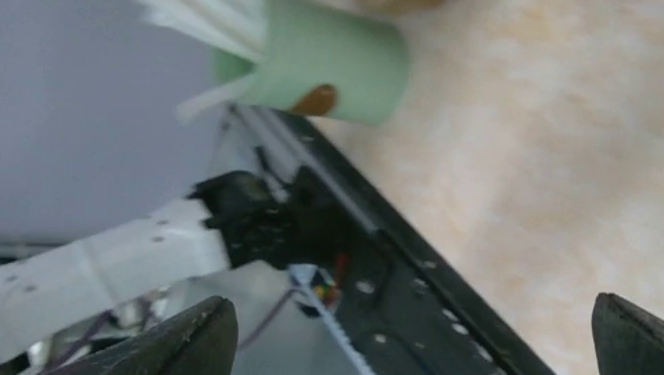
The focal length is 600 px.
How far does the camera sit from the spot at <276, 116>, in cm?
78.6
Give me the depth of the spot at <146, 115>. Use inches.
32.9
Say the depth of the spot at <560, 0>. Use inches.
17.9
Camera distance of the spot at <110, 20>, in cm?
75.1
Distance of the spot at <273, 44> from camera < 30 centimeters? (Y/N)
N
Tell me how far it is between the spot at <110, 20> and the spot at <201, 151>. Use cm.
22.1
